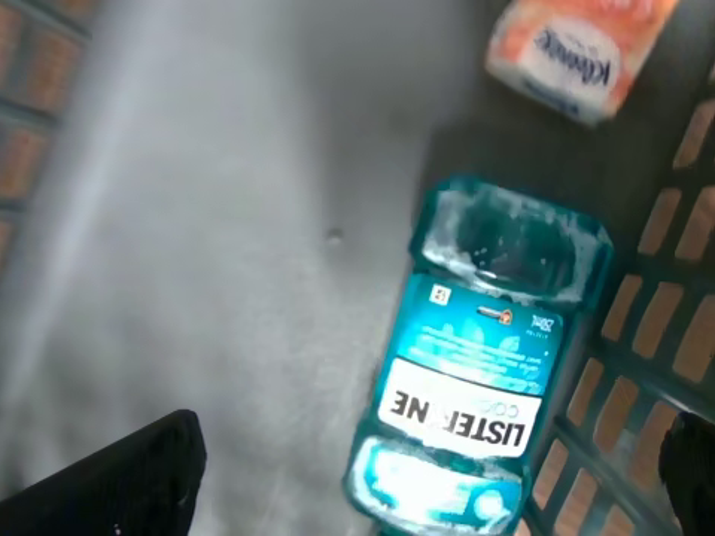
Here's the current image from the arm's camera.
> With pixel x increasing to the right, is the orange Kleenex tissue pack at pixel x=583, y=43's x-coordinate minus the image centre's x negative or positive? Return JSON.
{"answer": "positive"}
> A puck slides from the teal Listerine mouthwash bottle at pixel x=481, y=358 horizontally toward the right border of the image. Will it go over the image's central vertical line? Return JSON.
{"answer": "no"}
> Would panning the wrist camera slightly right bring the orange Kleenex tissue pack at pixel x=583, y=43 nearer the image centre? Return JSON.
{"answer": "yes"}
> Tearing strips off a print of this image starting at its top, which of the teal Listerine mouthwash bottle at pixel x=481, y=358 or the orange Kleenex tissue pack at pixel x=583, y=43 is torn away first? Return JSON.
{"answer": "the orange Kleenex tissue pack"}
